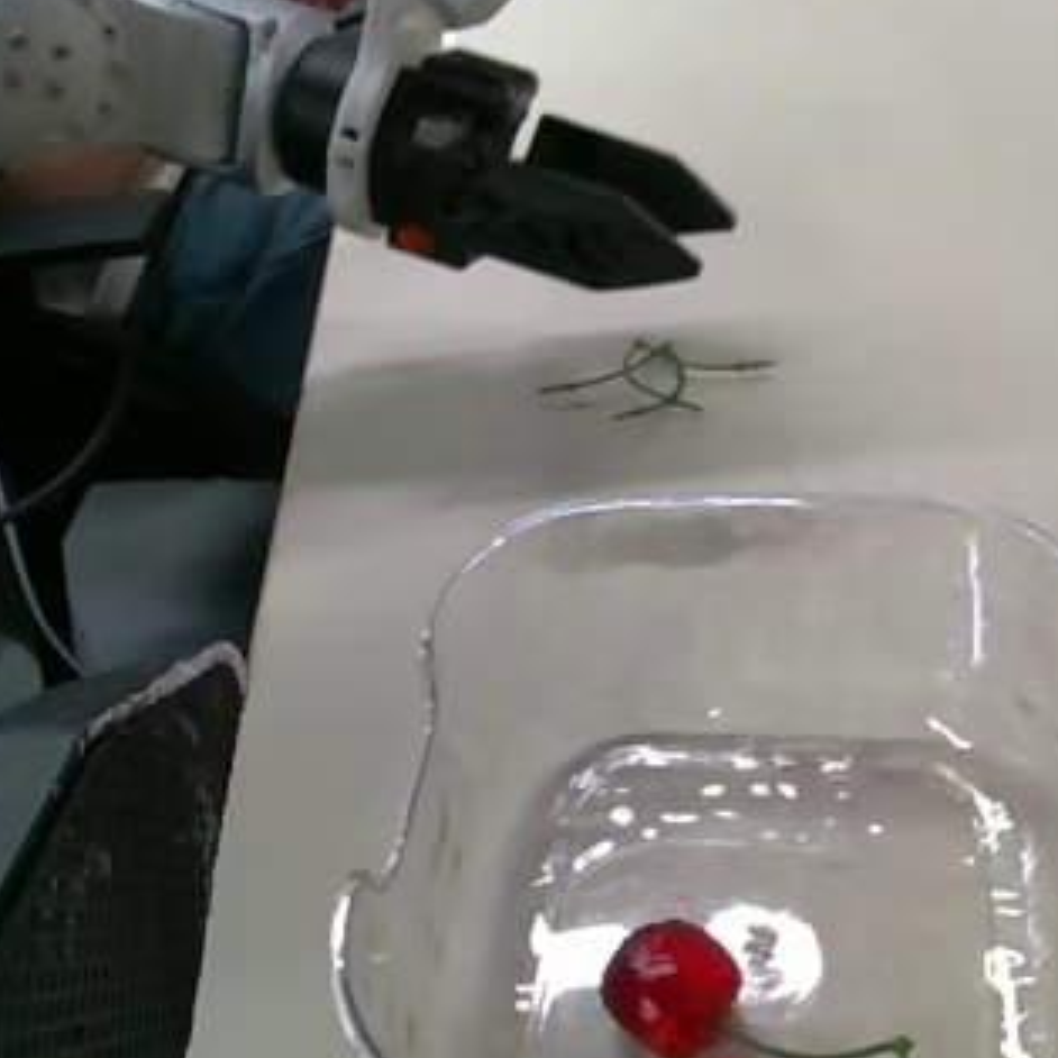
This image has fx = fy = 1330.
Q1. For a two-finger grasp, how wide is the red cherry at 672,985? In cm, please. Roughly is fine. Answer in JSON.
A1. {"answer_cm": 3}

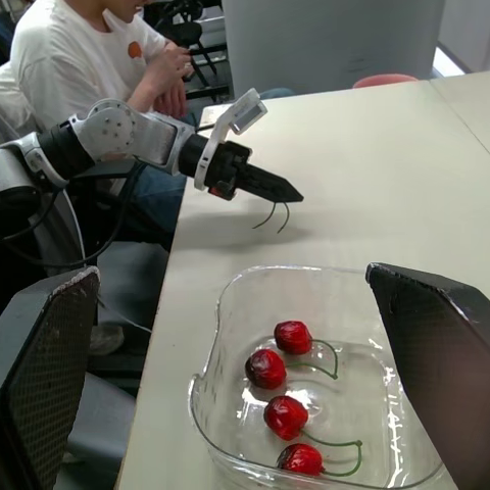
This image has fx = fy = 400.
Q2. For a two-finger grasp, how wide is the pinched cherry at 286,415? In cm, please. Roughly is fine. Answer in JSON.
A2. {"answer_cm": 3}

